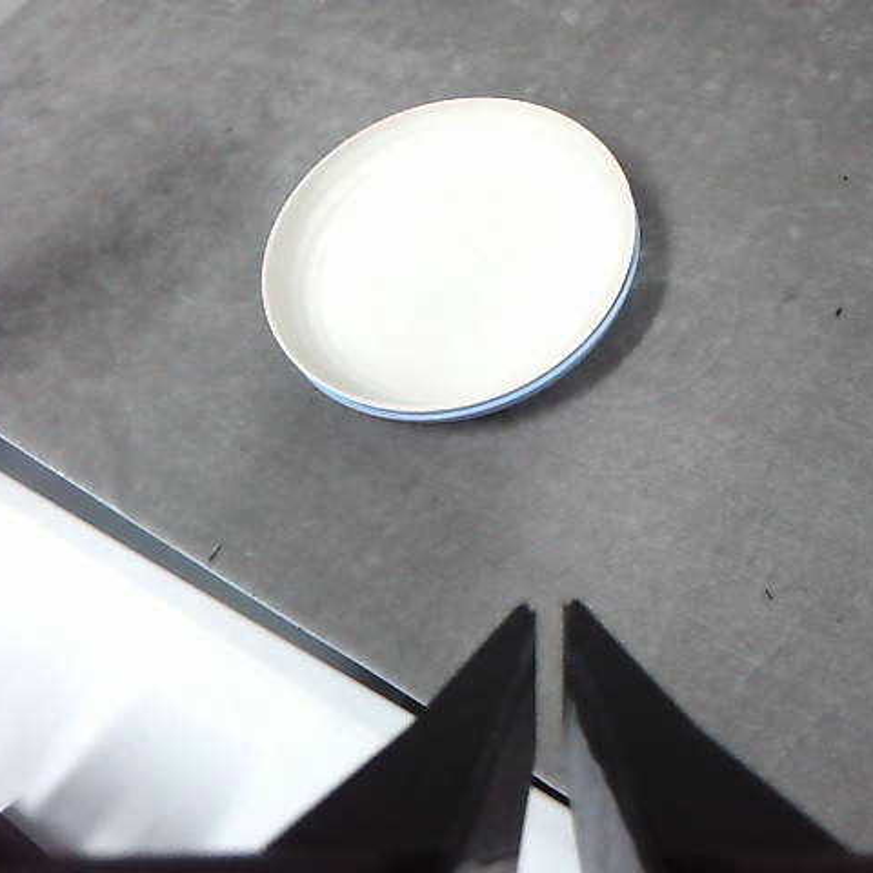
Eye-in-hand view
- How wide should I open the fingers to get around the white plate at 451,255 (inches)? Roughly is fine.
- 8 in
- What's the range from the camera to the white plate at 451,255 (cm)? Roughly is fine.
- 46 cm
